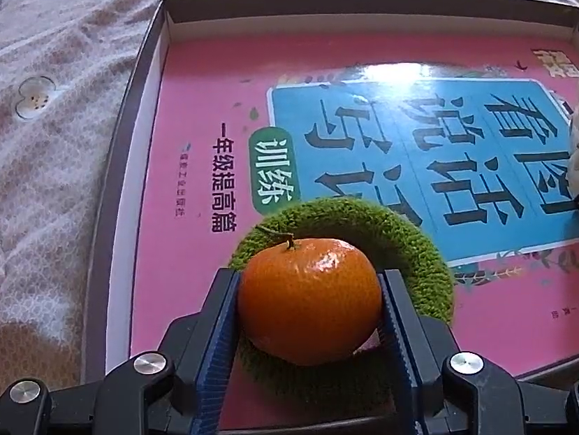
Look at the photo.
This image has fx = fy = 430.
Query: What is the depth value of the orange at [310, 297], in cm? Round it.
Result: About 10 centimetres.
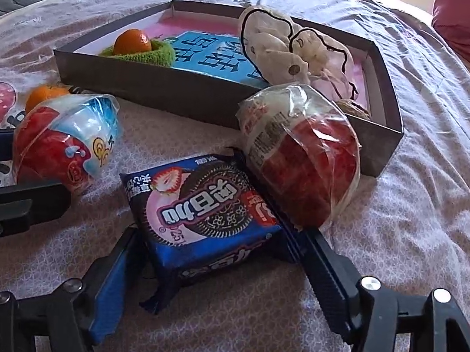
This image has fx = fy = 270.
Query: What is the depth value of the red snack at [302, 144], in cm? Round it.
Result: About 11 centimetres.
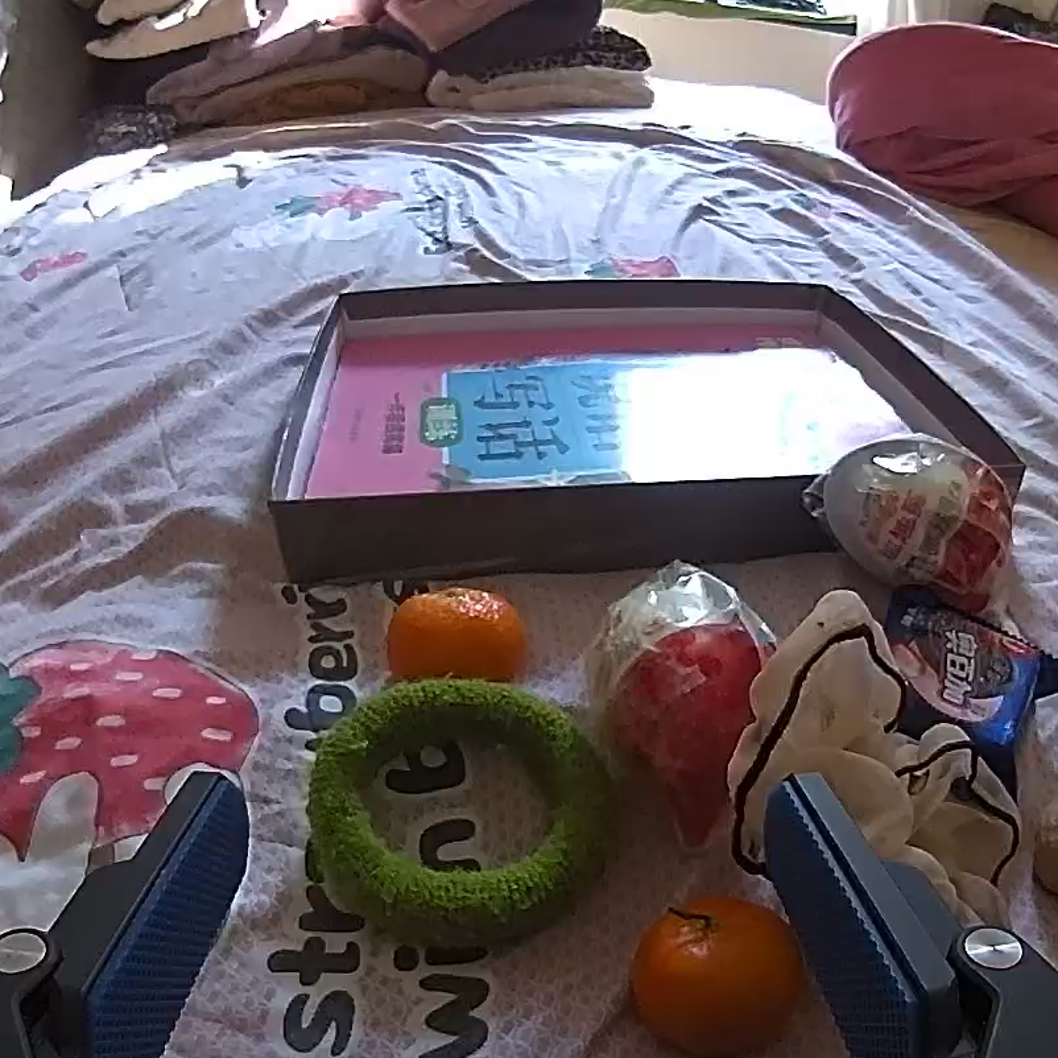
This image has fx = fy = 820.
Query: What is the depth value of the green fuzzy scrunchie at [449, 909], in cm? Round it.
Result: About 18 centimetres.
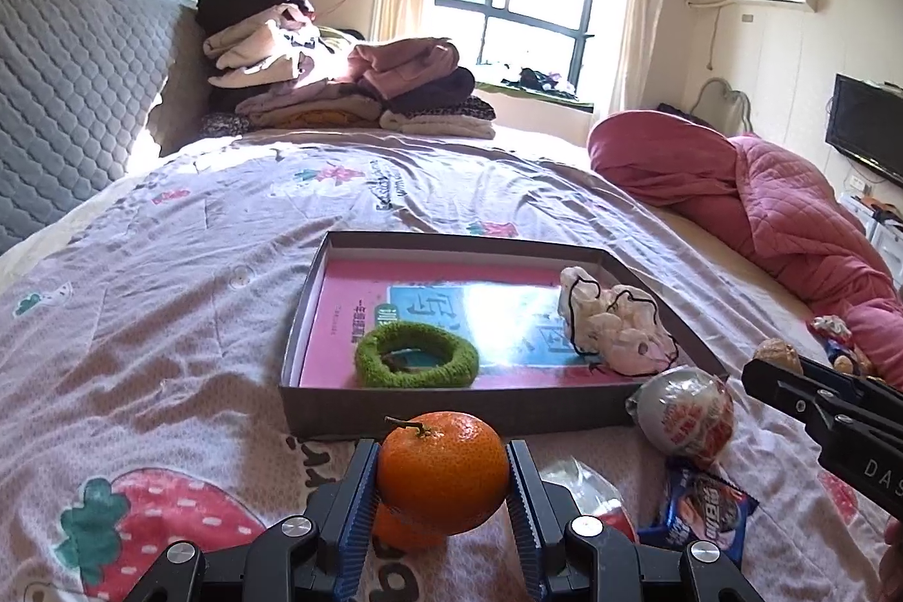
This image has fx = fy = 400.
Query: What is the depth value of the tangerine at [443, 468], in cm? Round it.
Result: About 10 centimetres.
